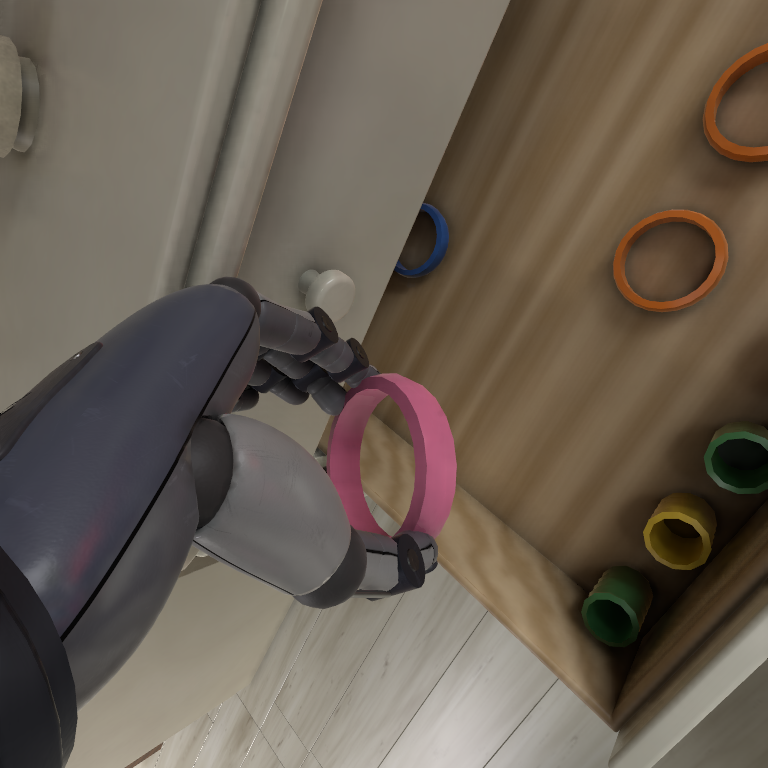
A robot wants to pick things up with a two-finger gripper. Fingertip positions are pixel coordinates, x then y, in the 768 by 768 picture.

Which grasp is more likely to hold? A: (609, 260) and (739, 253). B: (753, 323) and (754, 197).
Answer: A

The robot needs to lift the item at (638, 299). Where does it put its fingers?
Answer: [[619, 304], [726, 216]]

